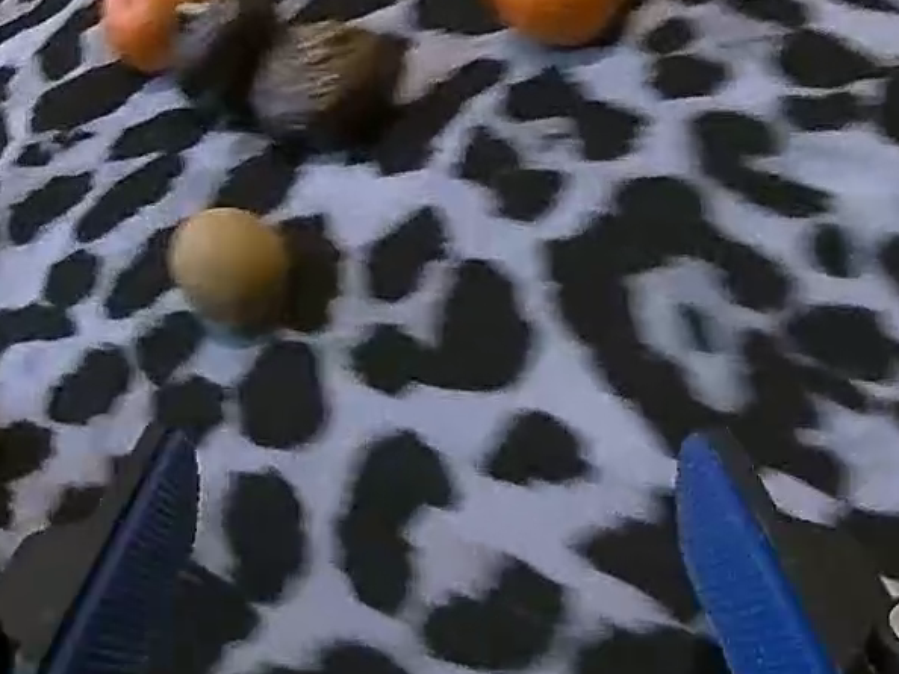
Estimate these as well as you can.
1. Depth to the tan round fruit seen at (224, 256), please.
207 mm
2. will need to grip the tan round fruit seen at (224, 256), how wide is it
28 mm
